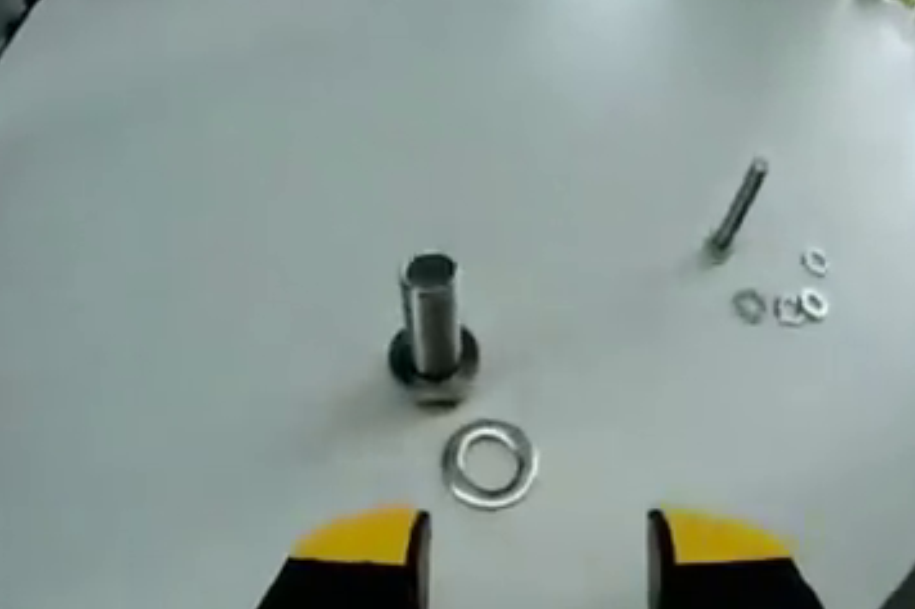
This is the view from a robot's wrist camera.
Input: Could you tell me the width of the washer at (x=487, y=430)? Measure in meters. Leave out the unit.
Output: 0.036
